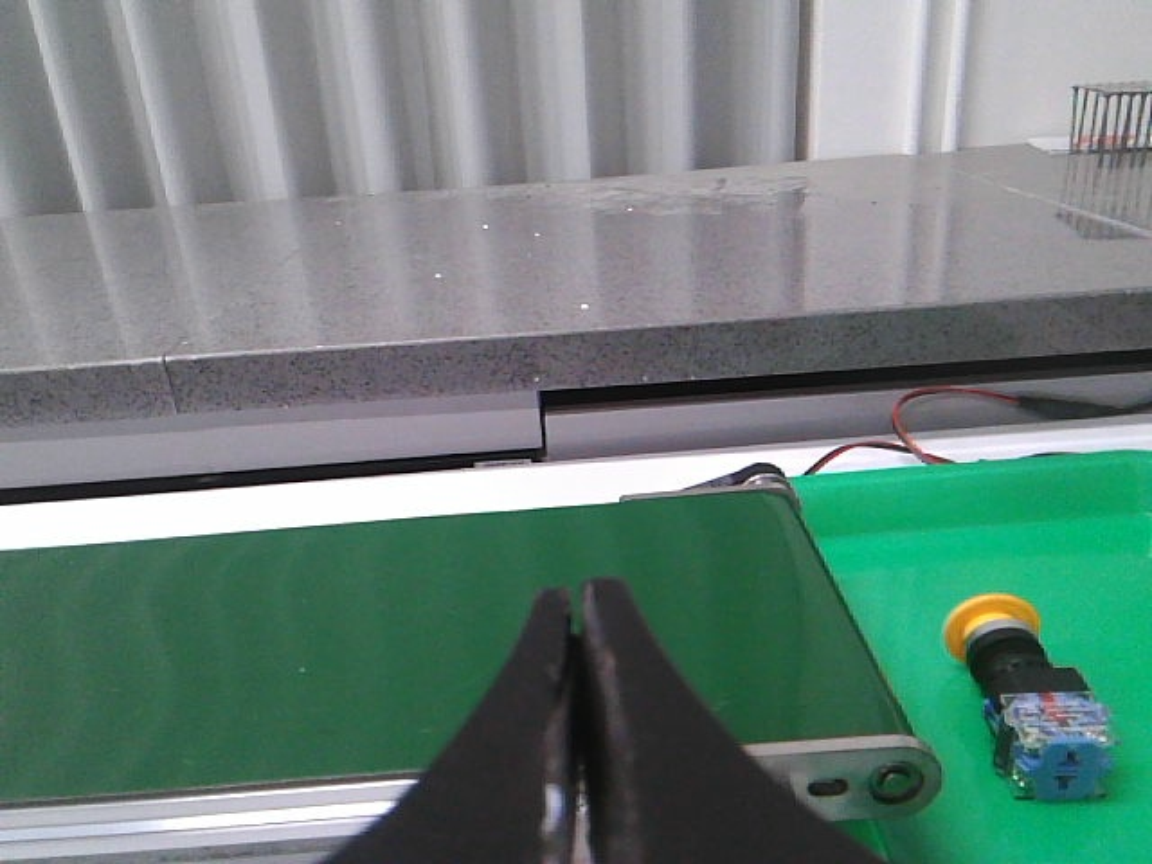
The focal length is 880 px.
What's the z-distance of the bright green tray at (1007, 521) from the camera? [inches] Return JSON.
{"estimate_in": 18.9}

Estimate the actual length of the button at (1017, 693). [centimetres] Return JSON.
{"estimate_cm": 7.9}

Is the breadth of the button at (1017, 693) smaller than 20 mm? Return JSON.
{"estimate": false}

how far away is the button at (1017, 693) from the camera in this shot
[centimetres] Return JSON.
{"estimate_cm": 32.4}

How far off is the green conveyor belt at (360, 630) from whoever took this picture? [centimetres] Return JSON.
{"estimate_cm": 32.6}

